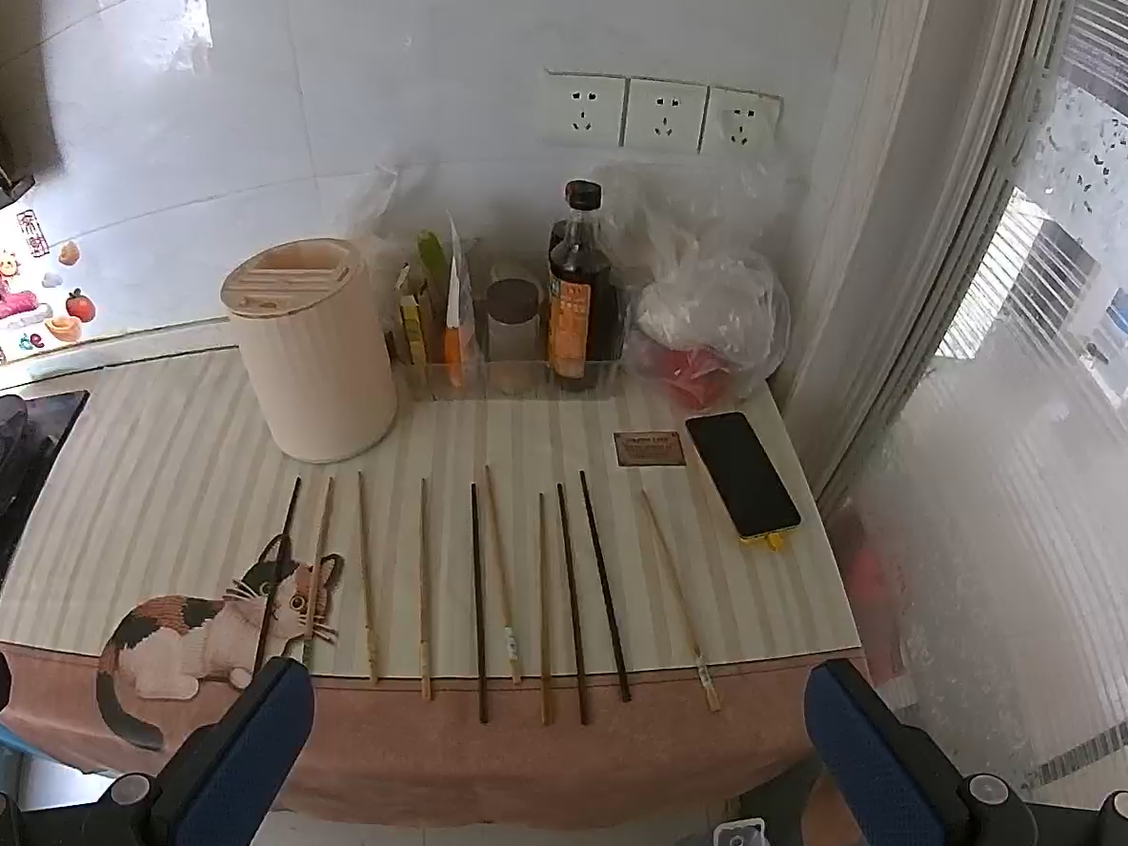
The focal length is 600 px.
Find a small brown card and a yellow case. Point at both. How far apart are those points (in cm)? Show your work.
Small brown card: at (651, 450), depth ~ 64.9 cm
Yellow case: at (743, 473), depth ~ 61.4 cm
Gap across the image ~ 9.9 cm
Depth gap = 64.9 - 61.4 = 3.5 cm
Distance = sqrt(gap across the image**2 + depth gap**2) = sqrt(9.9**2 + 3.5**2) = 10.5 cm
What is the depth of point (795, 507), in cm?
59.3
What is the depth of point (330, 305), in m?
0.48
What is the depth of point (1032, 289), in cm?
41.1
